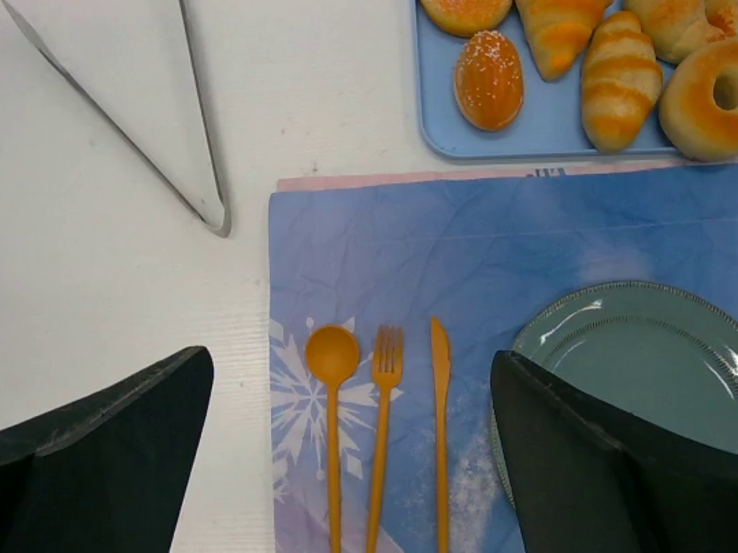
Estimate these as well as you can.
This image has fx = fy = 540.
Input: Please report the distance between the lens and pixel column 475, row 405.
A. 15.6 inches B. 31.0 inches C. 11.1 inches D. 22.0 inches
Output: A. 15.6 inches
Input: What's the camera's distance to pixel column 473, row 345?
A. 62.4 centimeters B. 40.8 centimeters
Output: B. 40.8 centimeters
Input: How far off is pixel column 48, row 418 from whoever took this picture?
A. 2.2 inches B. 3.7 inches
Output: B. 3.7 inches
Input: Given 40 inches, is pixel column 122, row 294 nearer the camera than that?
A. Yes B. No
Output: A. Yes
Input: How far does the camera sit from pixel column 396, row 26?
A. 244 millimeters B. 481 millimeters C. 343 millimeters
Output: B. 481 millimeters
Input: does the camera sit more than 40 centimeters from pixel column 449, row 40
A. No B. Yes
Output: B. Yes
